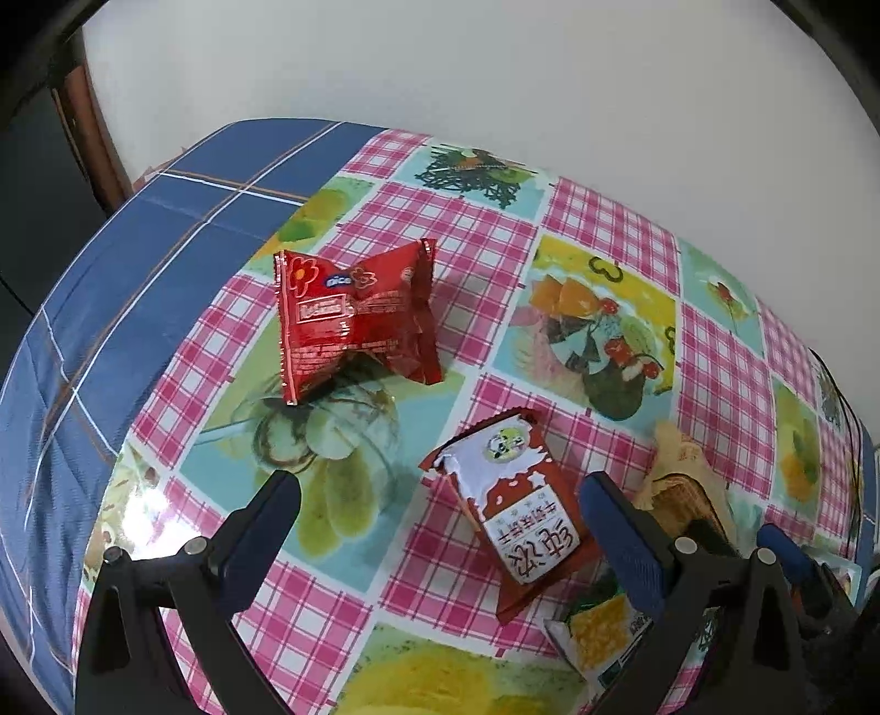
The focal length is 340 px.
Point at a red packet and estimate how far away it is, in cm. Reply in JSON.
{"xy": [352, 319], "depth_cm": 12.7}
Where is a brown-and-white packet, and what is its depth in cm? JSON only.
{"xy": [517, 511], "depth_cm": 12.0}
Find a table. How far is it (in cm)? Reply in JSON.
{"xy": [181, 264], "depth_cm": 18.9}
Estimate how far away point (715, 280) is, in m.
0.22
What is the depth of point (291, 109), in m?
0.29
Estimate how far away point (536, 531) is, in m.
0.12
